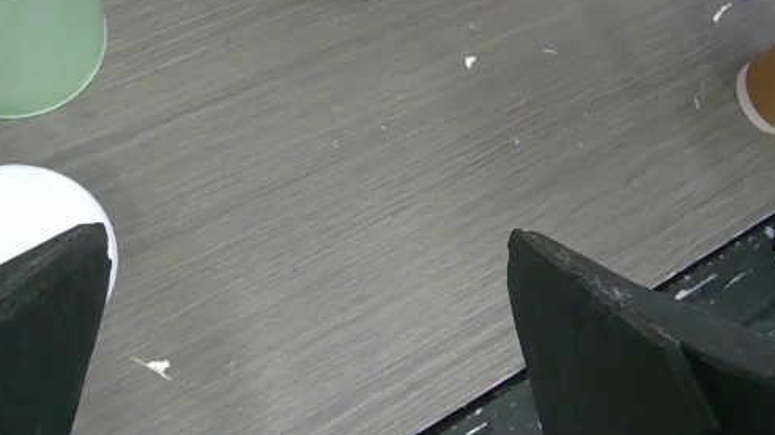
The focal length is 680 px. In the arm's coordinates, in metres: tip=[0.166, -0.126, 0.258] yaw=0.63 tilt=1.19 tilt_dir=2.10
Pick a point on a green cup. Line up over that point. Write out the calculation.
Green cup: at (5, 11)
Where the gripper would land: (206, 320)
Gap right in the picture ≈ -0.097 m
Gap up in the picture ≈ 0.110 m
Picture right, in the arm's axes = (cos(yaw), sin(yaw)) = (cos(0.63), sin(0.63)) = (0.808, 0.589)
Picture up, in the arm's axes = (-sin(yaw), cos(yaw)) = (-0.589, 0.808)
Move = gap right * picture right + gap up * picture up = -0.097 * (0.808, 0.589) + 0.110 * (-0.589, 0.808) = (-0.143, 0.032) m
Goal = tip + move = (0.166, -0.126) + (-0.143, 0.032) = (0.023, -0.094) m
Distance to move = sqrt((-0.143)^2 + 0.032^2) = 0.147 m
Already lined up (within 0.02 m)? 0.147 >= 0.02, so no
